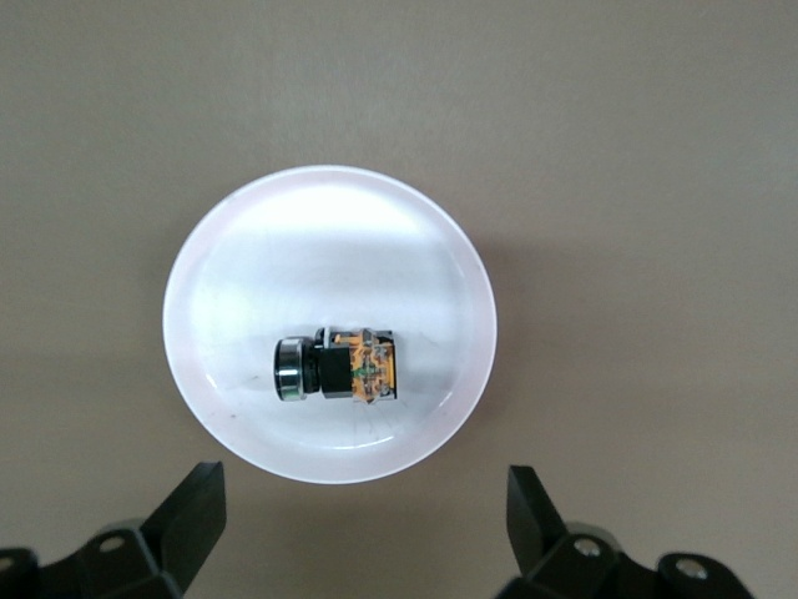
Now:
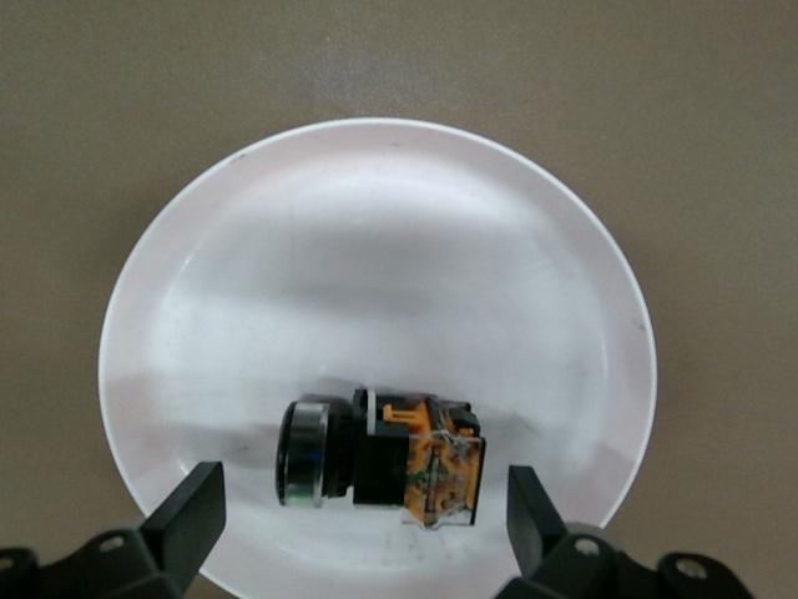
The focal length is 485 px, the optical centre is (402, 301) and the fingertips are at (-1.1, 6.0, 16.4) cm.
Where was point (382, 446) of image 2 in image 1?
[334, 354]
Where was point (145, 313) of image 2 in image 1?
[185, 299]
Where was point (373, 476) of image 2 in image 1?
[331, 373]
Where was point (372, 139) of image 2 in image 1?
[307, 179]
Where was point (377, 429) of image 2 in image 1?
[330, 345]
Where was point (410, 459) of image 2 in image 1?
[352, 361]
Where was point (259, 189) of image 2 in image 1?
[245, 215]
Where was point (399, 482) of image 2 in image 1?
[348, 376]
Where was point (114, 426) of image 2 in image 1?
[176, 370]
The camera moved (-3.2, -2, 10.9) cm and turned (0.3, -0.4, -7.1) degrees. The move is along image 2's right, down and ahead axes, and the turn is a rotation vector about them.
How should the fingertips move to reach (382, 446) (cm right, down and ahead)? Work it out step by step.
In image 1: (334, 354)
Lens distortion: small
Without the rotation = (334, 354) rotated by (-0.3, 0.4, 7.1) degrees = (331, 348)
Disparity in y = 348 - 446 = -98 px
Pixels from centre = 348 - 301 = 47 px
Depth = (focal length · move down - pixels from centre · move ahead) / disparity = (485 · (-2) - 47 · 10.9) / (-98) = (-970 - 512.3) / (-98) = -1482.3 / (-98) = 15.1 cm
Right of the camera = (x - centre x) · depth / focal length = (382 - 402) · 15.1 / 485 = -0.6 cm
Down from the camera = (y - centre y) · depth / focal length = (446 - 301) · 15.1 / 485 = 4.5 cm
From the fingertips = (right, down, depth) - fingertips = (-0.6, 4.5, 15.1) - (-1.1, 6.0, 16.4) = (0.5, -1.5, -1.3) cm
Would the fingertips close on that exact spot? maybe
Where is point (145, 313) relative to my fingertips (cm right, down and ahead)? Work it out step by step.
In image 1: (185, 299)
Lens distortion: small
Without the rotation = (185, 299) rotated by (-0.3, 0.4, 7.1) degrees = (191, 275)
Disparity in x = 191 - 145 = 46 px
Pixels from centre = 191 - 402 = -211 px
Depth = (focal length · move right - pixels from centre · move ahead) / disparity = (485 · (-3.2) - (-211) · 10.9) / 46 = (-1552 - (-2299.9)) / 46 = 747.9 / 46 = 16.3 cm
Right of the camera = (x - centre x) · depth / focal length = (145 - 402) · 16.3 / 485 = -8.6 cm
Down from the camera = (y - centre y) · depth / focal length = (313 - 301) · 16.3 / 485 = 0.4 cm
From the fingertips = (right, down, depth) - fingertips = (-8.6, 0.4, 16.3) - (-1.1, 6.0, 16.4) = (-7.5, -5.6, -0.1) cm
Would the fingertips close on that exact spot? no
